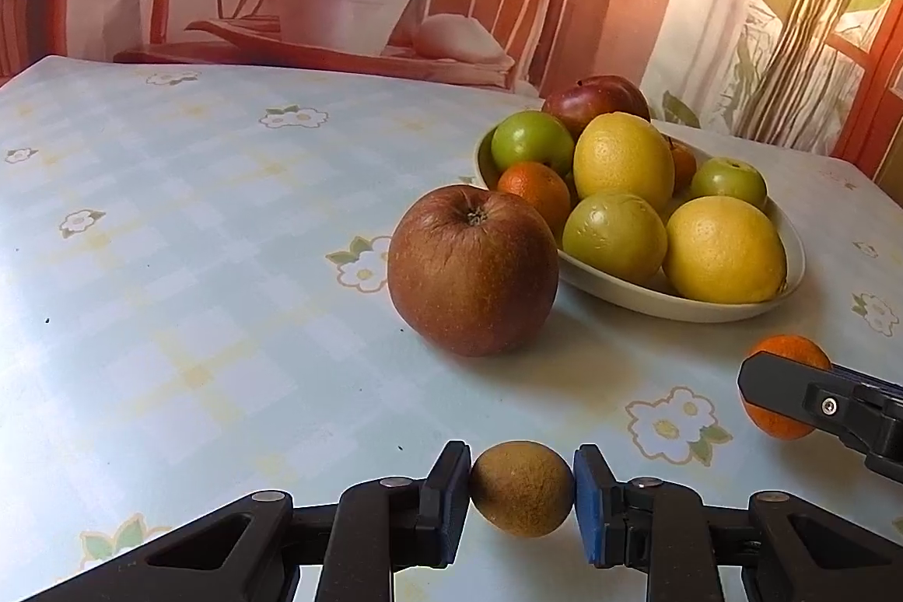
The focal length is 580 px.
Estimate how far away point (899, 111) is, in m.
0.619
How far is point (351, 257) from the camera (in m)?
0.256
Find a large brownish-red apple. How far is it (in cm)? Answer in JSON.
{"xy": [474, 271], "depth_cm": 19.6}
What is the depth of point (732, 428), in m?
0.229
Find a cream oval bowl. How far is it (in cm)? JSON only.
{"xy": [686, 306], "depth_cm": 24.4}
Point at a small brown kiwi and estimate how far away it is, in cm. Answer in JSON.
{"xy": [523, 489], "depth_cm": 13.4}
